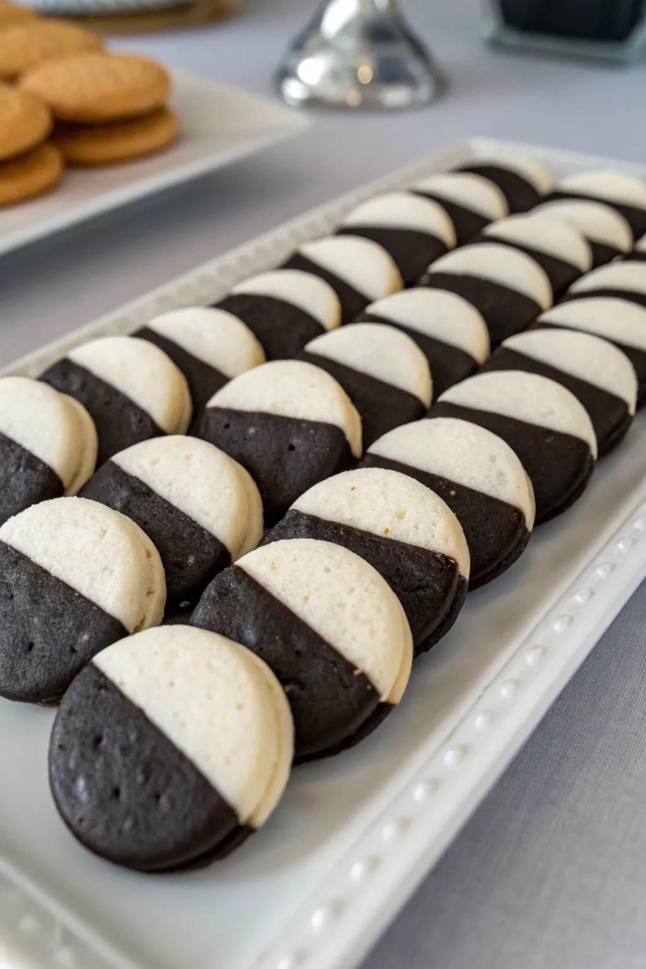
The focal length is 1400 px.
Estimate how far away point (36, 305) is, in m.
0.449
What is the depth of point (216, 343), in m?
0.383
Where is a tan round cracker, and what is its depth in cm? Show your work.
Location: (99, 85)
Edges: (19, 85), (168, 88)
Span in pixels = √((168 - 19)² + (88 - 85)²) = 149 px
Real span ≈ 5.2 cm
Depth = focal length × real span / span in pixels = 1400 × 5.2 / 149 = 48.9 cm
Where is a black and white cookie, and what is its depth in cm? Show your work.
Location: (170, 750)
Edges: (77, 837), (260, 661)
Span in pixels = √((260 - 77)² + (837 - 661)²) = 254 px
Real span ≈ 5.1 cm
Depth = focal length × real span / span in pixels = 1400 × 5.1 / 254 = 28.1 cm
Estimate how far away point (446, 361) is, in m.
0.382
